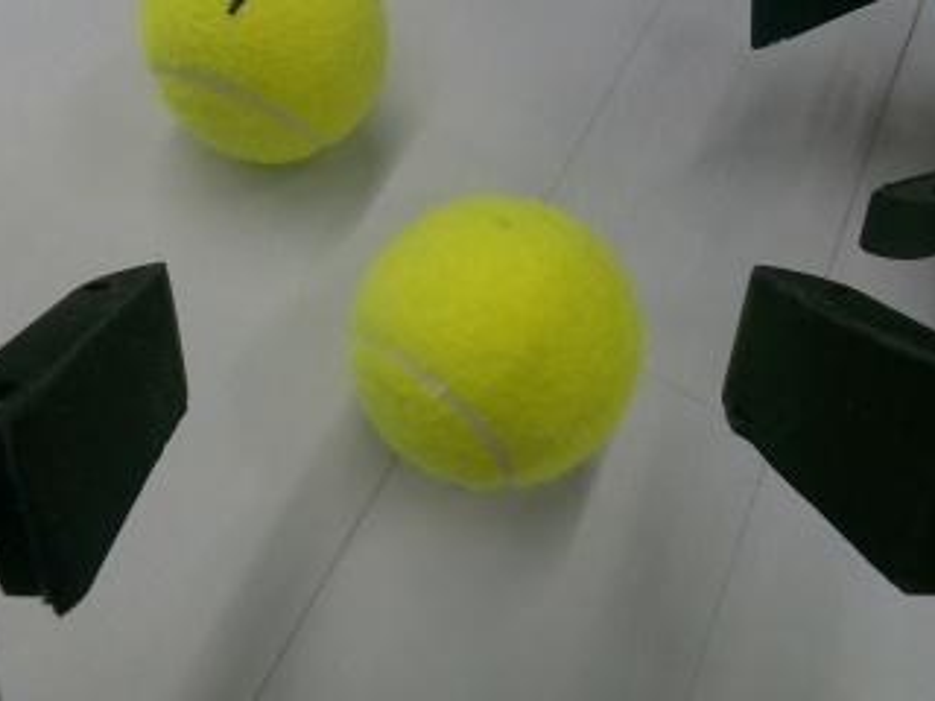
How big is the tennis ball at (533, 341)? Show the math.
Real size ≈ 6.1 cm
Endpoints: (352, 341), (641, 341)
Apparent size = 641 - 352 = 289 px
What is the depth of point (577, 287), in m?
0.124
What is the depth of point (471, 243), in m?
0.125
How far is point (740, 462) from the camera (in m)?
0.181
